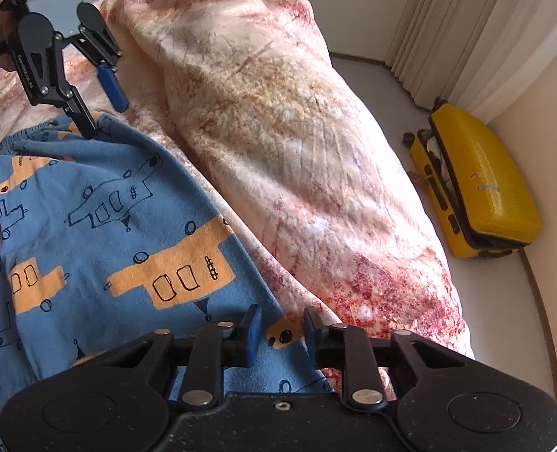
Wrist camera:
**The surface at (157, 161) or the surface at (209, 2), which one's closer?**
surface at (157, 161)

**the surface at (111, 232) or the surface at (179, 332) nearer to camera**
surface at (179, 332)

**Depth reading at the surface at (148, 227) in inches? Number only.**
7.5

